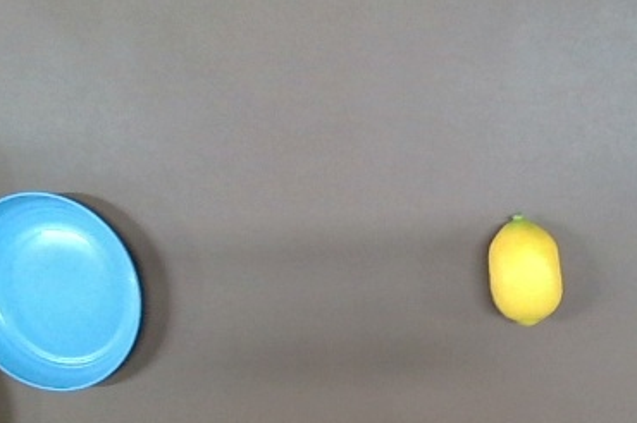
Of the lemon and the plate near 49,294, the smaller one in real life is the lemon.
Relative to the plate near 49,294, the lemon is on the right in the image.
